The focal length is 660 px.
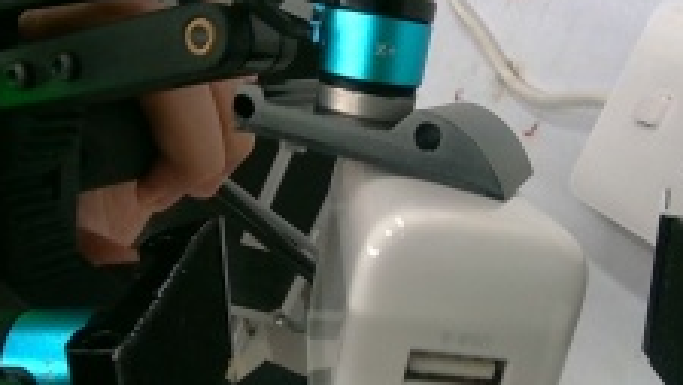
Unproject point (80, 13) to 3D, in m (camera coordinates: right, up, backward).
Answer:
(-0.041, 0.028, -0.108)

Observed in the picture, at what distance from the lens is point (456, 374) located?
0.066m

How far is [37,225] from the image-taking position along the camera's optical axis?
0.390 feet

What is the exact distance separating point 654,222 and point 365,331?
0.629 ft

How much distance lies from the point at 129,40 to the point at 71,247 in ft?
0.175

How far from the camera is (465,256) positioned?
6.3cm

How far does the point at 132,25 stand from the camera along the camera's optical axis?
3.38 inches

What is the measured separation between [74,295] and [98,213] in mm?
57

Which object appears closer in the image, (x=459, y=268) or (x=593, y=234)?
(x=459, y=268)

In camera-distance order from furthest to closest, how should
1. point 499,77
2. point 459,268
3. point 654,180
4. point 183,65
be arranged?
1. point 499,77
2. point 654,180
3. point 183,65
4. point 459,268

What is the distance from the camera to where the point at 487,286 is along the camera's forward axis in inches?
2.50

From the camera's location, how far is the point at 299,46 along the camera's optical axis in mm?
85

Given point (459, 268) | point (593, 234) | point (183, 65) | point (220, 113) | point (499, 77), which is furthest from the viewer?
point (499, 77)

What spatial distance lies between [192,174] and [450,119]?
0.112 metres

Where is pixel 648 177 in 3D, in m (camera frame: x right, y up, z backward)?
(0.110, 0.005, -0.232)

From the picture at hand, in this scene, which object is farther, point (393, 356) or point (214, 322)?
point (214, 322)

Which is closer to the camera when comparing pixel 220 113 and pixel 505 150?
pixel 505 150

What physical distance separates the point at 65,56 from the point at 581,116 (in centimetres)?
28.0

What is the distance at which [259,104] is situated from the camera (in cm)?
7.9

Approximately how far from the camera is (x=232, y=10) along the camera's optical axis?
0.082 meters

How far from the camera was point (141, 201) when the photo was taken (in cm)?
17.5

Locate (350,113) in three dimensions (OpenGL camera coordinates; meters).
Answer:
(0.001, 0.009, -0.076)
